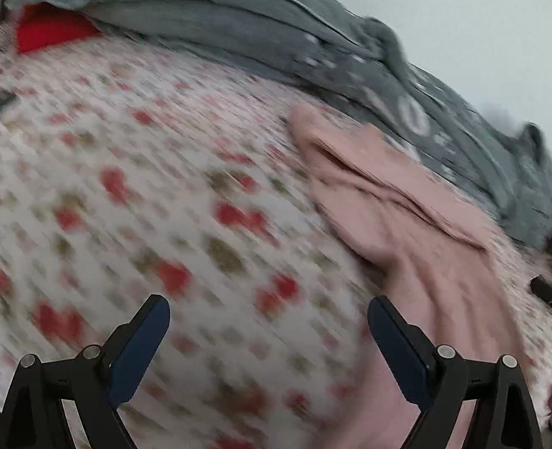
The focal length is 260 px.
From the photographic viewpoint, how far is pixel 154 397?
0.343ft

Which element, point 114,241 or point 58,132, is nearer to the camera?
point 114,241

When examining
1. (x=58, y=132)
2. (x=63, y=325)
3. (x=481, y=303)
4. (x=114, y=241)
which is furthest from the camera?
(x=481, y=303)

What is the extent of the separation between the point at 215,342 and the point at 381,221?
0.663ft

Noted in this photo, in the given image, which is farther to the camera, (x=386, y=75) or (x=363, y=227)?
(x=386, y=75)

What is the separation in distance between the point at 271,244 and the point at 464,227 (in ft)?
1.123

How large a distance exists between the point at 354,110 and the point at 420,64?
0.454 metres

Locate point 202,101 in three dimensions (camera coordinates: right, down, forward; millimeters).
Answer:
(-94, -159, 297)

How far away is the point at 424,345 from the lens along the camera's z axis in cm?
7.2

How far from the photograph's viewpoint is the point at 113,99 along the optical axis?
23.3cm

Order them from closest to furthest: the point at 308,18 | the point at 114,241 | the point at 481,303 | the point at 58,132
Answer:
the point at 114,241 → the point at 58,132 → the point at 481,303 → the point at 308,18

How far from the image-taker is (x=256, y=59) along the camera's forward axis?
440 millimetres

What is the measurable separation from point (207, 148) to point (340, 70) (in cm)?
35.6

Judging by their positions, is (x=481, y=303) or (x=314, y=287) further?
(x=481, y=303)

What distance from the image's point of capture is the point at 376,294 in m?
0.193

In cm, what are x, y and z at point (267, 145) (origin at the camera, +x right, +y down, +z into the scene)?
(-0.9, -8.8, 27.7)

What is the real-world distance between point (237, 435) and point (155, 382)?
2.21 inches

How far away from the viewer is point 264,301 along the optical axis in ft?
0.506

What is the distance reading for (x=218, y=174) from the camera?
20.8 centimetres

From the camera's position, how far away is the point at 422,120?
1.531ft

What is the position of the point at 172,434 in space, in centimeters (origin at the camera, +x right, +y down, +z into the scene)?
(-5.5, 11.3, 9.6)

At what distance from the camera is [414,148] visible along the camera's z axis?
0.504m

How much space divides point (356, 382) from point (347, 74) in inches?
19.60
